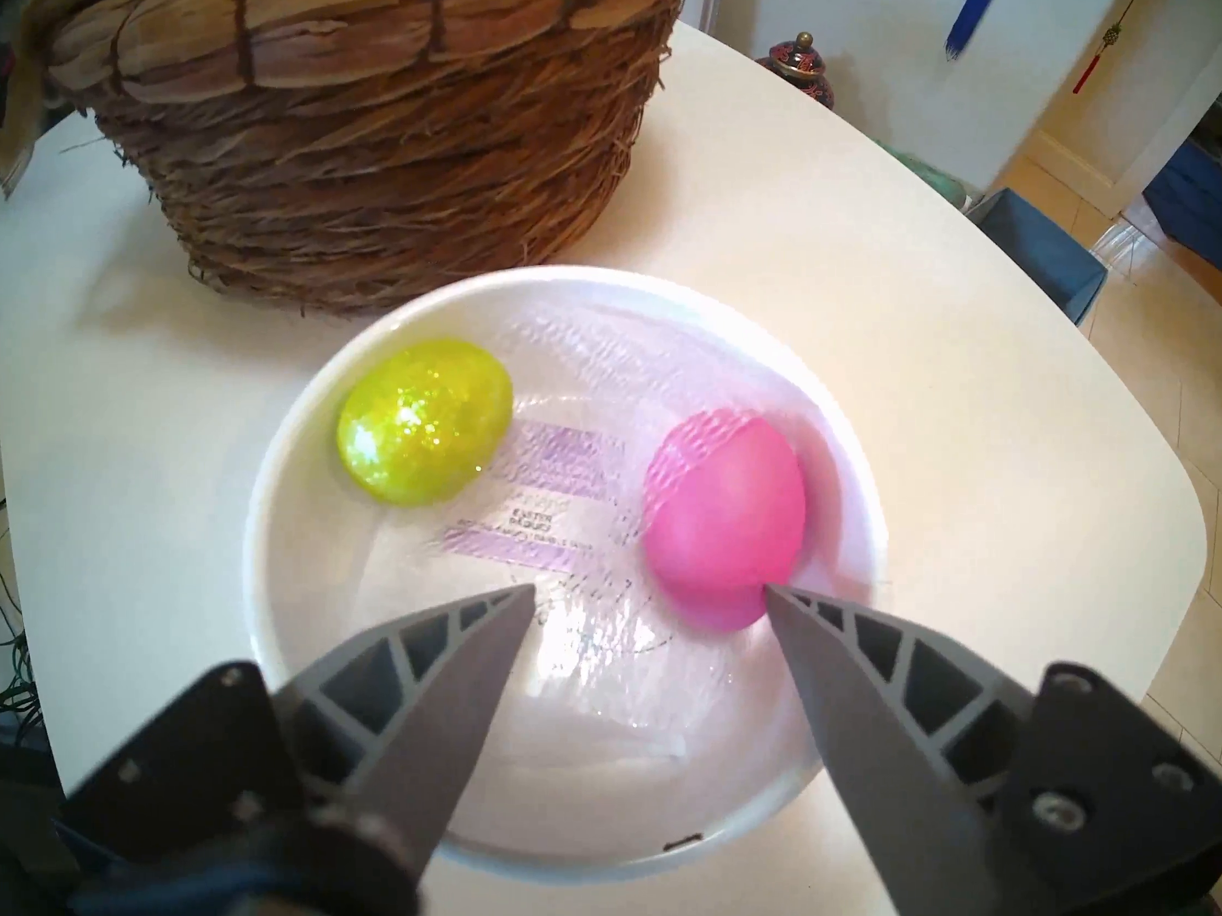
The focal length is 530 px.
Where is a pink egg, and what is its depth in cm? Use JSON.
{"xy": [726, 516], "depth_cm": 12.3}
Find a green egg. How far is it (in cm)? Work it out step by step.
Position in the image: (423, 434)
Endpoints: (354, 481), (498, 360)
Size in pixels = √((498 - 354)² + (481 - 360)²) = 188 px
True size ≈ 4.3 cm
Depth = focal length × true size / size in pixels = 530 × 4.3 / 188 = 12.1 cm
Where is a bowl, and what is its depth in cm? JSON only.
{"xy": [263, 539], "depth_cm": 9.9}
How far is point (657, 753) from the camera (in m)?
0.121
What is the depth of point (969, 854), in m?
0.049
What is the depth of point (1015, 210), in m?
1.175
